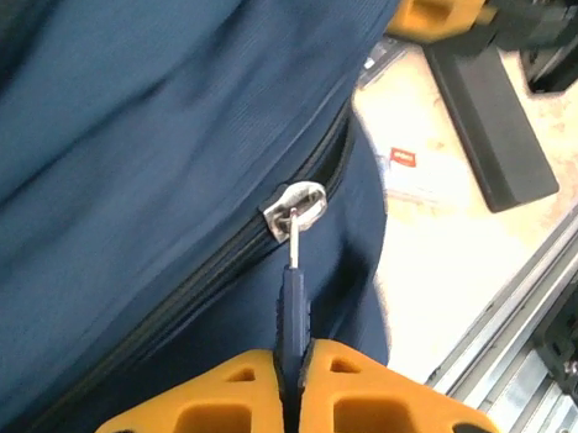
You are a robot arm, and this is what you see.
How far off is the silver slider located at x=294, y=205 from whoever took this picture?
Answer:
104 mm.
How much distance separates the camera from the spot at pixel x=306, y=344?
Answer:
87 mm.
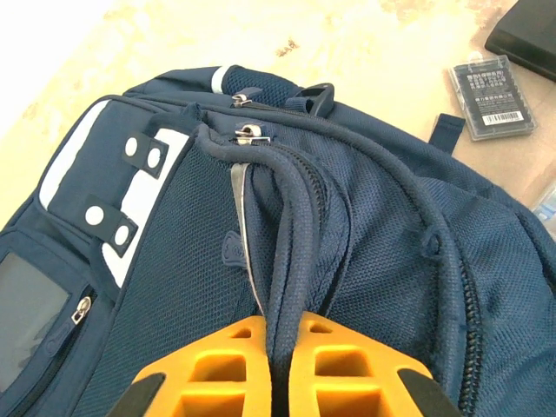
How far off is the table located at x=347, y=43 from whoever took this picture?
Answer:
384 mm.
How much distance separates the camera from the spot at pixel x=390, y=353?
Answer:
68 mm.
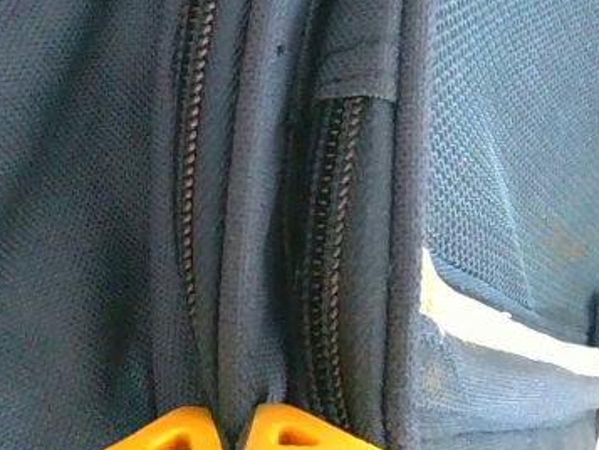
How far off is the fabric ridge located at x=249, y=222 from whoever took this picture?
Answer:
90 mm.
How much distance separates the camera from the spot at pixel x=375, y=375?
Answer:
96 mm.
